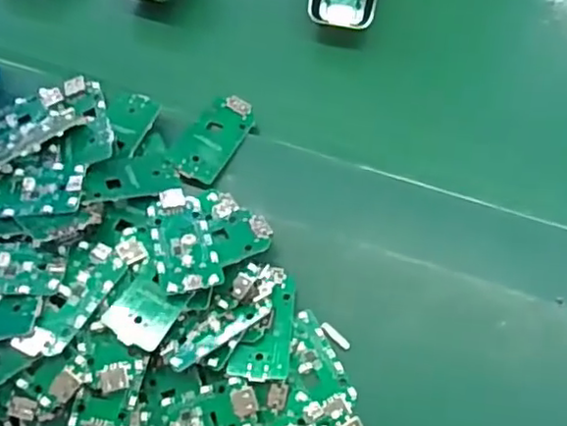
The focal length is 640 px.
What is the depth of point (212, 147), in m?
0.391
